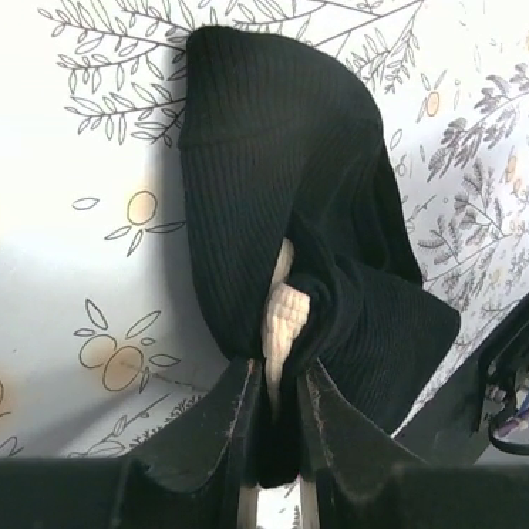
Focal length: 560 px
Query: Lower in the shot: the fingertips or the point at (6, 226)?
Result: In the shot, the fingertips appear lower than the point at (6, 226).
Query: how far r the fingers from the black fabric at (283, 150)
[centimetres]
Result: About 5.6 centimetres straight-line.
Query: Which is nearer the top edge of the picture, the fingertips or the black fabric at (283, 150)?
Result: The black fabric at (283, 150) is closer to the top edge than the fingertips.
